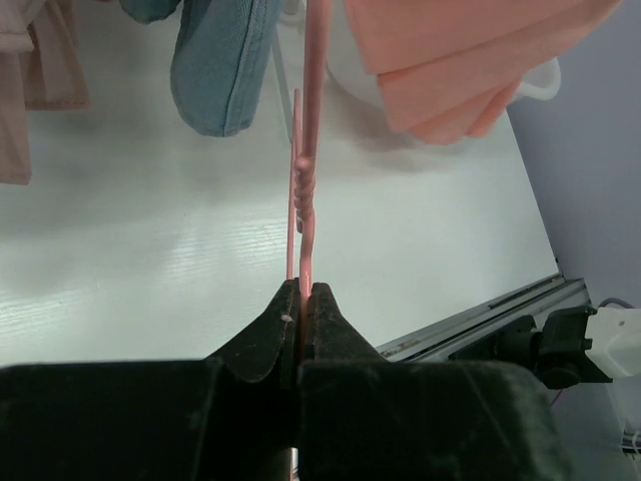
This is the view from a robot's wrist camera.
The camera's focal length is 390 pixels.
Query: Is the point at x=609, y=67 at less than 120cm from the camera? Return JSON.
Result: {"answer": true}
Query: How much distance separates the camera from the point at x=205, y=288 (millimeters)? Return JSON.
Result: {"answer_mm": 368}
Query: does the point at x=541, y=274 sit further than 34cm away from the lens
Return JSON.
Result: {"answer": true}
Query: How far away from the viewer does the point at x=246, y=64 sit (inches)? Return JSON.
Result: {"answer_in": 7.9}
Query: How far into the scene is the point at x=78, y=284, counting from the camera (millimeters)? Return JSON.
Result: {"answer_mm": 315}
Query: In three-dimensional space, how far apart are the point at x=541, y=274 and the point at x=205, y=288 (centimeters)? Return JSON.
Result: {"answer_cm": 58.2}
